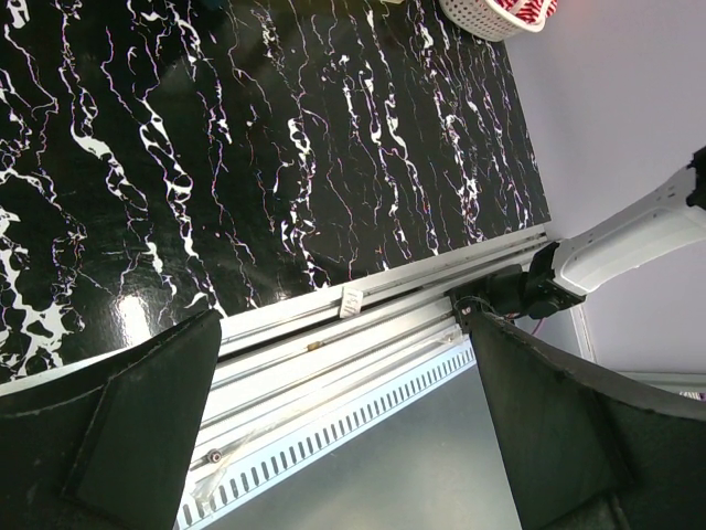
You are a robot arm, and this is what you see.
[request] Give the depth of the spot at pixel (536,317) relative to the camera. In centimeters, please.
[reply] Approximately 60.9 cm.
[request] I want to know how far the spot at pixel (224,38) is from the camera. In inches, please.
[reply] It's 18.3 in away.
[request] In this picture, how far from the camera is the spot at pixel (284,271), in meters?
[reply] It's roughly 0.466 m from the lens.
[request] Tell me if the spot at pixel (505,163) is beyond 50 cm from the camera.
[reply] yes
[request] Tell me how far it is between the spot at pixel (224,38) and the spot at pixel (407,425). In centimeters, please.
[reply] About 50.1 cm, straight-line.
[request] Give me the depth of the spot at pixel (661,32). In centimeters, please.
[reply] Looks like 70.0 cm.
